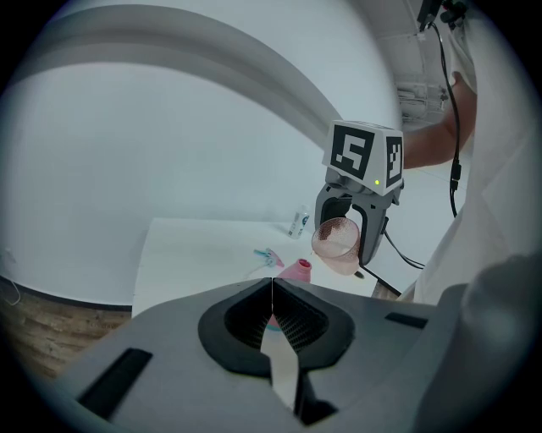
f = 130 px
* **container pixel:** [297, 271]
